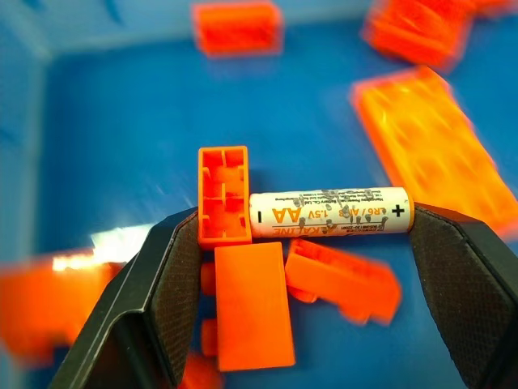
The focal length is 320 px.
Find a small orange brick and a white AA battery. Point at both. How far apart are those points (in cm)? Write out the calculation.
Small orange brick: at (224, 194), depth: about 9.7 cm
White AA battery: at (328, 212), depth: about 10.0 cm
Offset in the image plane: about 3.3 cm
Depth offset = 10.0 - 9.7 = 0.3 cm
Total distance = sqrt(offset in the image plane^2 + depth offset^2) = sqrt(3.3^2 + 0.3^2) = 3.3 cm
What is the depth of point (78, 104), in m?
0.13
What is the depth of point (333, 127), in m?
0.13
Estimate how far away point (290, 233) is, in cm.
10.3
